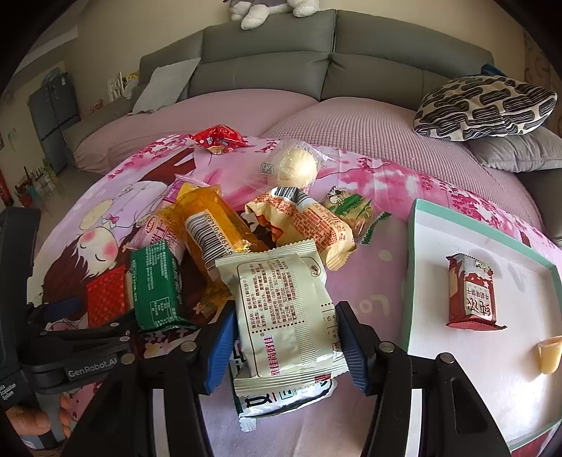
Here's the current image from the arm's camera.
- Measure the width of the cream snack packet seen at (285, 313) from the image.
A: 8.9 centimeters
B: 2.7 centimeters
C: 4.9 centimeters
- C
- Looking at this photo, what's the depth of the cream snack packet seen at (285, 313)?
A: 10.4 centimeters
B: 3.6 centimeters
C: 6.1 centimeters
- A
